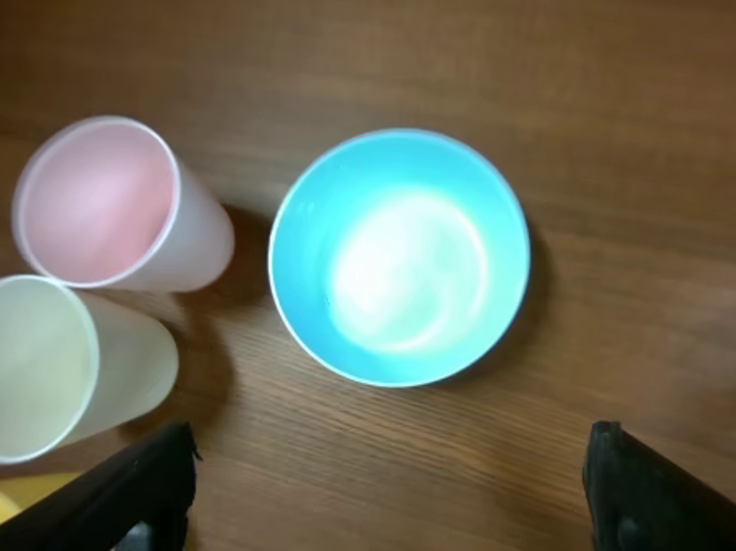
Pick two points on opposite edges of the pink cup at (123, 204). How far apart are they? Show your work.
Physical size ≈ 7.4 cm
Edge pixels: (120, 287), (128, 118)
Size in pixels = √((128 − 120)² + (287 − 118)²) = 169 px
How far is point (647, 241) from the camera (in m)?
0.268
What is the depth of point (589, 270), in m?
0.270
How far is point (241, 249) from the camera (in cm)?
29.9
